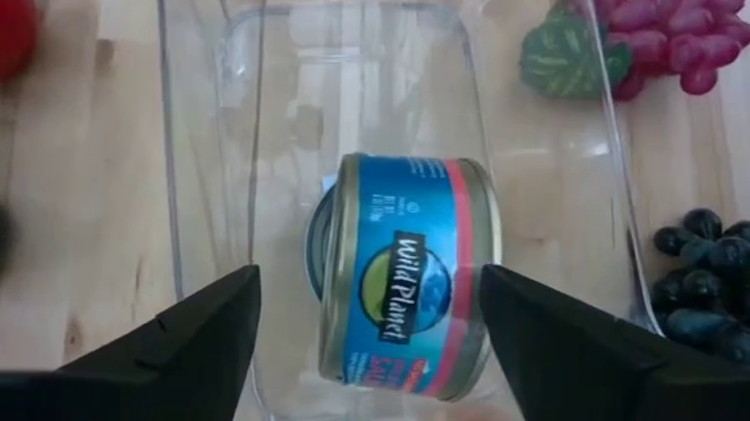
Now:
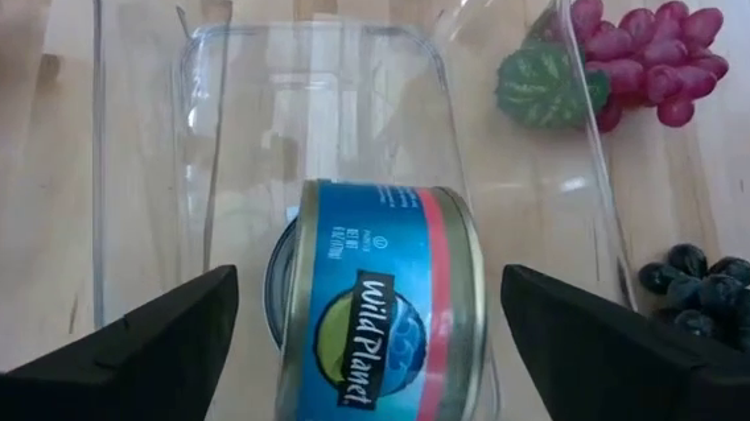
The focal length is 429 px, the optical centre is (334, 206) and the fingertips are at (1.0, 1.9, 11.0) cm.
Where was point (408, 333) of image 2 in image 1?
[437, 282]
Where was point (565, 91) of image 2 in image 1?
[586, 65]
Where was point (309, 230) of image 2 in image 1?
[352, 198]
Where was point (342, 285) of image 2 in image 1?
[382, 243]
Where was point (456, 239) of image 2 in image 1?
[477, 204]
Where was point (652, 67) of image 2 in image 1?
[676, 37]
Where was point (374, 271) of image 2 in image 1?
[408, 232]
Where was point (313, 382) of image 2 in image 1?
[358, 321]
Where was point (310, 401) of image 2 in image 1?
[356, 336]
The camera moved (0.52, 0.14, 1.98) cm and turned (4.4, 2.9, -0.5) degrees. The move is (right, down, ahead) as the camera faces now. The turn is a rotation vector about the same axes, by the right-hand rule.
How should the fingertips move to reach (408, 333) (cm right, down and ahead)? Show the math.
In image 1: (437, 282)
Lens distortion: small
Corrected for the turn = (437, 282) rotated by (-4.4, -2.9, 0.5) degrees = (415, 316)
Shift in y = 316 - 333 = -17 px
Pixels from centre = 316 - 206 = 110 px
Depth = (focal length * move down - pixels from centre * move ahead) / shift = (429 * 0.14 - 110 * 1.98) / (-17) = (60.06 - 217.8) / (-17) = -157.74 / (-17) = 9.3 cm
Right of the camera = (x - centre x) * depth / focal length = (408 - 334) * 9.3 / 429 = 1.6 cm
Down from the camera = (y - centre y) * depth / focal length = (333 - 206) * 9.3 / 429 = 2.8 cm
From the fingertips = (right, down, depth) - fingertips = (1.6, 2.8, 9.3) - (1.0, 1.9, 11.0) = (0.6, 0.9, -1.7) cm
Between the fingers? yes
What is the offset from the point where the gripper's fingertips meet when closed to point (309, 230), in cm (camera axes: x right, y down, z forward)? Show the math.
In image 1: (352, 198)
Lens distortion: small
Corrected for the turn = (352, 198) rotated by (-4.4, -2.9, 0.5) degrees = (330, 231)
Shift in x = 330 - 309 = 21 px
Pixels from centre = 330 - 334 = -4 px
Depth = (focal length * move right - pixels from centre * move ahead) / shift = (429 * 0.52 - (-4) * 1.98) / 21 = (223.08 - (-7.92)) / 21 = 231 / 21 = 11.0 cm
Right of the camera = (x - centre x) * depth / focal length = (309 - 334) * 11.0 / 429 = -0.6 cm
Down from the camera = (y - centre y) * depth / focal length = (230 - 206) * 11.0 / 429 = 0.6 cm
From the fingertips = (right, down, depth) - fingertips = (-0.6, 0.6, 11.0) - (1.0, 1.9, 11.0) = (-1.6, -1.3, 0.0) cm
Between the fingers? maybe
